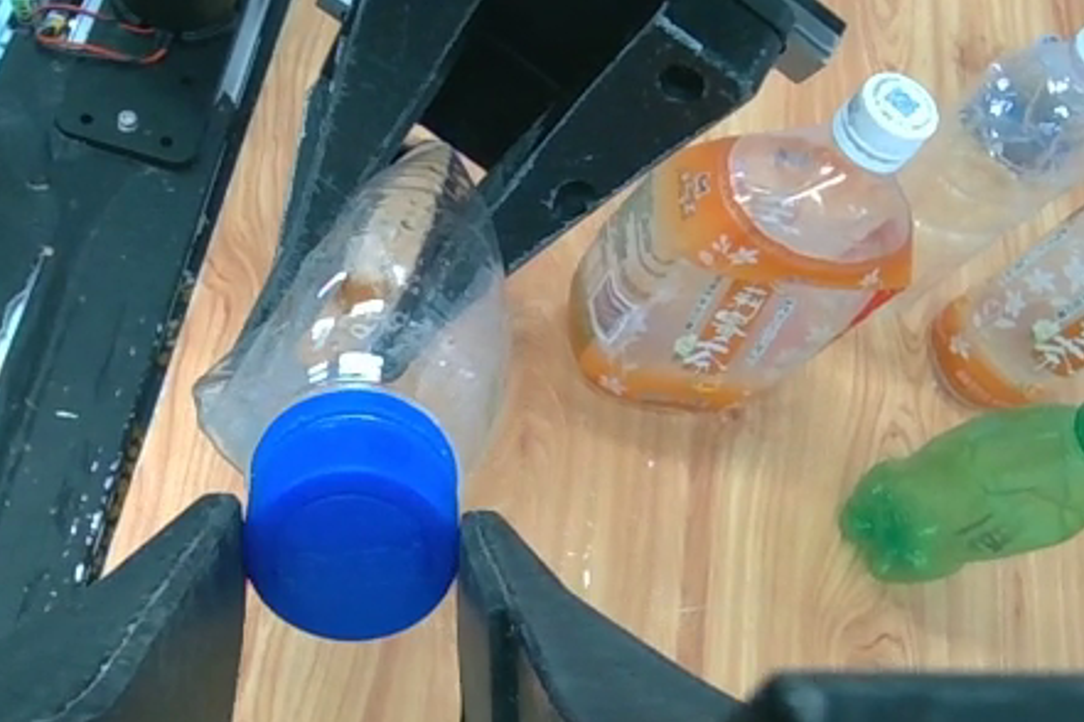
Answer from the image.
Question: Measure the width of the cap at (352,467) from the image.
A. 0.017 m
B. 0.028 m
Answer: B

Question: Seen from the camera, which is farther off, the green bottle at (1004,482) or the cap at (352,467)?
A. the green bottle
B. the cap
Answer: A

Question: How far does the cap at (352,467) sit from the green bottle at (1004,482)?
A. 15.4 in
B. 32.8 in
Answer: A

